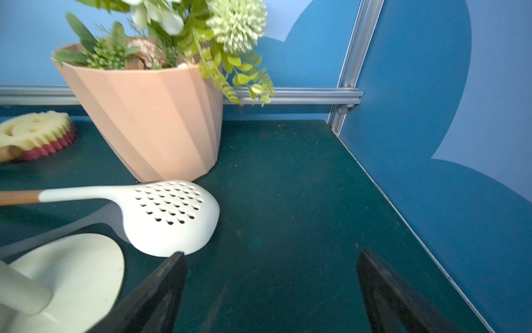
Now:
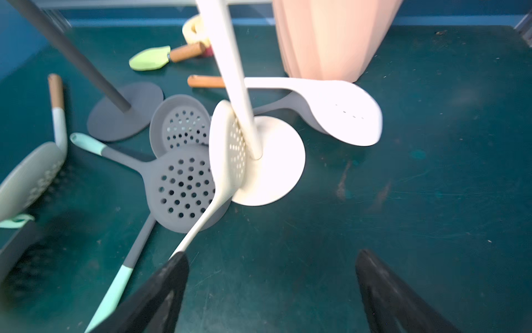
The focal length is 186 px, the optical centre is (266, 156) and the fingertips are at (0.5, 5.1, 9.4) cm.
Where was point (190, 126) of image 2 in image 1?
out of view
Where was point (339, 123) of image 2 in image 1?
[150, 235]
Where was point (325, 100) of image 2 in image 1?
[141, 208]
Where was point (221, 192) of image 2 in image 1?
out of view
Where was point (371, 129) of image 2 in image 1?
[198, 230]
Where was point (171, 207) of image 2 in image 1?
out of view
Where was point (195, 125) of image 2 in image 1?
out of view
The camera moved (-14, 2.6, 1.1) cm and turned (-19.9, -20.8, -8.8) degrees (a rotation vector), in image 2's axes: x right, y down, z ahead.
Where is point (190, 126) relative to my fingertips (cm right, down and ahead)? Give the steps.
Match in image 1: out of view, so can't triangulate
Estimated depth ~ 27.8 cm
Right of the camera ~ -11.4 cm
Down from the camera ~ -4.1 cm
Offset = (right, down, depth) - fingertips = (-11.4, -4.1, 27.8) - (0.5, 5.1, 9.4) = (-11.9, -9.2, 18.4) cm
Is that point where the fingertips would close? no
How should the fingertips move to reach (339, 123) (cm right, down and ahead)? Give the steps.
Match in image 1: (150, 235)
Lens distortion: small
With the camera's turn undone = (150, 235) rotated by (19.9, 20.8, 8.8) degrees = (230, 150)
Parallax in x = 230 - 339 = -109 px
Pixels from centre = 230 - 266 = -36 px
Depth = (focal length * move right - pixels from centre * move ahead) / parallax = (186 * (-14) - (-36) * 1.1) / (-109) = (-2604 - (-39.6)) / (-109) = -2564.4 / (-109) = 23.5 cm
Right of the camera ~ 9.3 cm
Down from the camera ~ -3.8 cm
Offset = (right, down, depth) - fingertips = (9.3, -3.8, 23.5) - (0.5, 5.1, 9.4) = (8.8, -8.9, 14.1) cm
Is that point where the fingertips would close? no
